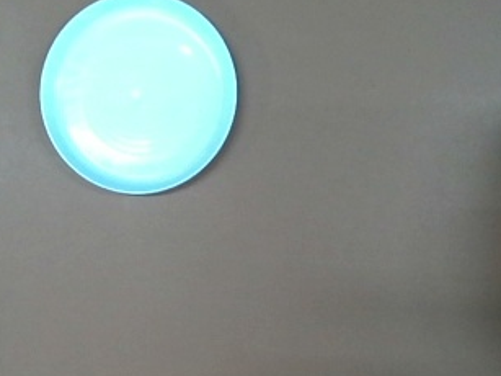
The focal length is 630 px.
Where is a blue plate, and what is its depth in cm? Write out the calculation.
Pixel: (136, 77)
Edges: (41, 93), (235, 93)
Span in the image = 235 - 41 = 194 px
True span ~ 18.3 cm
Depth = focal length * true span / span in the image = 630 * 18.3 / 194 = 59.4 cm
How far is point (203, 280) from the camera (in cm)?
62.1
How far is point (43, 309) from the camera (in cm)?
63.5
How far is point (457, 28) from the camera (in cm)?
58.0
